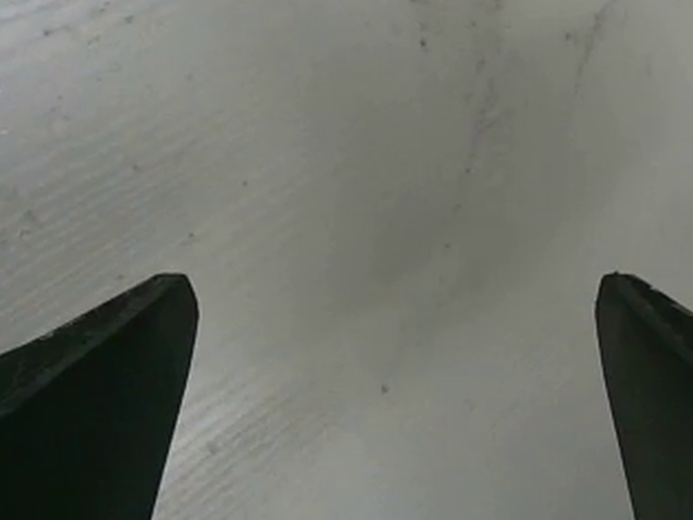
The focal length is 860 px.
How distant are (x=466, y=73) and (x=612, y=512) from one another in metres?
0.161

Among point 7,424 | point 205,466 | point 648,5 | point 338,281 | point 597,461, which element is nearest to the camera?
point 7,424

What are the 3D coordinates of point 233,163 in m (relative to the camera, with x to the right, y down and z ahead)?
(-0.027, -0.023, 0.207)

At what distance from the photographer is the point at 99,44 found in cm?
18.7

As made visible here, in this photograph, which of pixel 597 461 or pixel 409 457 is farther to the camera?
pixel 597 461

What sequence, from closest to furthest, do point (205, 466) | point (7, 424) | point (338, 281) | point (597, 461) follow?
point (7, 424), point (205, 466), point (338, 281), point (597, 461)

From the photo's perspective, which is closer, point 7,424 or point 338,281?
point 7,424

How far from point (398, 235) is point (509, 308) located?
0.167 feet

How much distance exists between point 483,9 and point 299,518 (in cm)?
15.8

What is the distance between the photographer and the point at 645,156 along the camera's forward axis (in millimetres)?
314

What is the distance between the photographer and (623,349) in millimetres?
128

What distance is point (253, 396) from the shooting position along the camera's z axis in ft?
0.693

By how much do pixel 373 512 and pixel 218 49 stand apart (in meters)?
0.127

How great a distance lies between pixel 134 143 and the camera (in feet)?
0.632

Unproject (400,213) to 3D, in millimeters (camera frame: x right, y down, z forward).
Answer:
(15, -13, 240)

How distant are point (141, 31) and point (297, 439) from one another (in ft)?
0.344

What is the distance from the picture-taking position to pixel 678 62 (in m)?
0.329

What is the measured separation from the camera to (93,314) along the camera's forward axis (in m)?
0.127

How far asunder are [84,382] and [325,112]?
0.130 metres

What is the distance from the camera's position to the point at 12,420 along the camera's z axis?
0.091m

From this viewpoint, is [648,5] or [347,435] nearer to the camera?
[347,435]

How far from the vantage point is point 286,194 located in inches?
8.54

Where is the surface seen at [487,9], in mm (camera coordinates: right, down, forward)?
(44, -79, 262)
